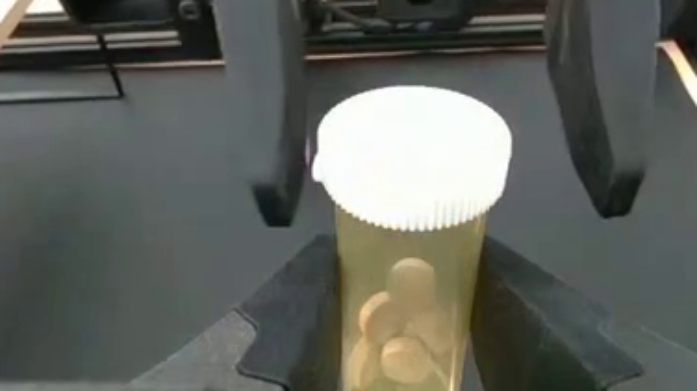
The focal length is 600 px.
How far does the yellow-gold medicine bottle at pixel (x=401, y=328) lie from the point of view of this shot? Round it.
9 centimetres or so.
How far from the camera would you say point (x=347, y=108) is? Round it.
Maybe 10 centimetres.
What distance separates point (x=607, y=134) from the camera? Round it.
8 centimetres, roughly.
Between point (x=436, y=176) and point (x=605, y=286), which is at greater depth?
Point (x=605, y=286) is the more distant one.
